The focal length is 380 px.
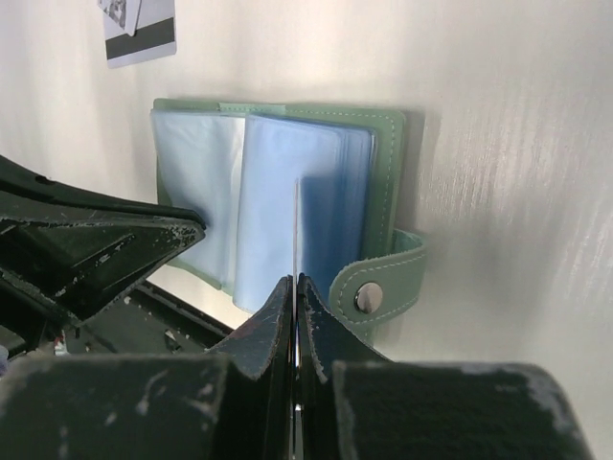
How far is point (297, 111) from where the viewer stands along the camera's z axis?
0.530 feet

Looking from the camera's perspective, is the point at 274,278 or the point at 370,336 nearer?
the point at 370,336

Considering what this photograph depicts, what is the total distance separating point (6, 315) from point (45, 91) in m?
0.264

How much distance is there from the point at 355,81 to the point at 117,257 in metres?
0.148

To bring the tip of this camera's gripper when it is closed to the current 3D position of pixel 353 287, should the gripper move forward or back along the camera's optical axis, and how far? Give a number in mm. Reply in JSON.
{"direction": "back", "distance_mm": 26}

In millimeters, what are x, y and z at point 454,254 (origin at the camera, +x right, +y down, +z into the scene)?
(52, 7, 131)

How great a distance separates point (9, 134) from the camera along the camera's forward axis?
43.8cm

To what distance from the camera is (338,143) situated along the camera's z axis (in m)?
0.139

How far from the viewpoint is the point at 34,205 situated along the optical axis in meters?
0.169

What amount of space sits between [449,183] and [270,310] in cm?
7.4

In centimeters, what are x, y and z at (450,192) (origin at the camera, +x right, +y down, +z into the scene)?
(4.9, -1.4, 12.8)

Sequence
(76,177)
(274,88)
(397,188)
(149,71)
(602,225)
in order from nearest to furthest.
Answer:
(602,225), (397,188), (274,88), (149,71), (76,177)

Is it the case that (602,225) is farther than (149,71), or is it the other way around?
(149,71)

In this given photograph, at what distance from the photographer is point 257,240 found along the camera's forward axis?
6.86 inches

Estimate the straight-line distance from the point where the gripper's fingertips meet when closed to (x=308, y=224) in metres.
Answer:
0.024

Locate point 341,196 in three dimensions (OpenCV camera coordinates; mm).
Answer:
(13, -14, 142)

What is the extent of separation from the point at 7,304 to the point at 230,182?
4.70 inches

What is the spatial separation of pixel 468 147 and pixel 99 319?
34.9 centimetres

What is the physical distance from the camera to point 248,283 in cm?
18.4

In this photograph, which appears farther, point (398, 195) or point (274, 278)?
point (274, 278)

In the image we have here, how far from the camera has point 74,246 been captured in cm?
18.5

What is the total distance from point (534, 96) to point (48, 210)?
0.199 m

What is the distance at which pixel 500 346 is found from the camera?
0.126 meters

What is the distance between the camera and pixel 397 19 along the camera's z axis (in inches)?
5.11

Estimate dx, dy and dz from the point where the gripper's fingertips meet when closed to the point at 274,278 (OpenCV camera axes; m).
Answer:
(-0.011, 0.001, 0.023)

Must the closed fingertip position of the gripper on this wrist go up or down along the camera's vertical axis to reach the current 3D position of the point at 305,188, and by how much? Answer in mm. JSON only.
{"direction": "up", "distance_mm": 38}

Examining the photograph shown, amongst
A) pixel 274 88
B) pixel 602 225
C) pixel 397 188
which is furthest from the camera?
pixel 274 88
